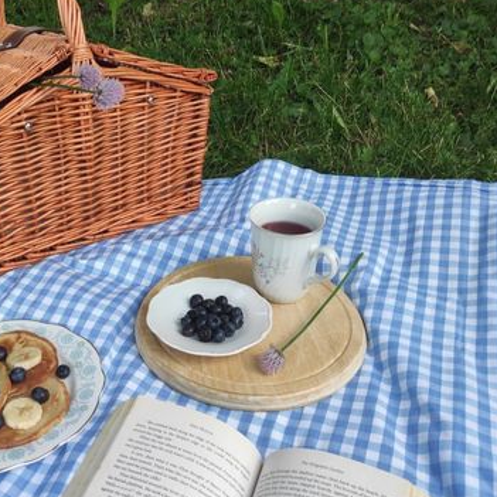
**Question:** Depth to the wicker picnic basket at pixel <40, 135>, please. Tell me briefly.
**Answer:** Roughly 127.2 cm.

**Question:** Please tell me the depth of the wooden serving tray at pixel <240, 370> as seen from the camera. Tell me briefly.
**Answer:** Roughly 113.3 cm from the viewpoint.

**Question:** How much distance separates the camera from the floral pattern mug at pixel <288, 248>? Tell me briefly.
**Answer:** About 116.0 cm.

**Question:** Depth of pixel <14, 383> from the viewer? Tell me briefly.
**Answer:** The camera is 111.5 cm from pixel <14, 383>.

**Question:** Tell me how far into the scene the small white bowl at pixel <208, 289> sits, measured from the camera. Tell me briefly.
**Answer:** The small white bowl at pixel <208, 289> sits about 121.9 cm away.

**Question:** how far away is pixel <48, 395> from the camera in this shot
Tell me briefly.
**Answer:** I'd estimate 110.2 cm.

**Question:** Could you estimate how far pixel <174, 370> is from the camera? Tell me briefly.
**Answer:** Roughly 113.7 cm.

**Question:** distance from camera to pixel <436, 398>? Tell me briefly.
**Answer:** The camera is 113.0 cm from pixel <436, 398>.

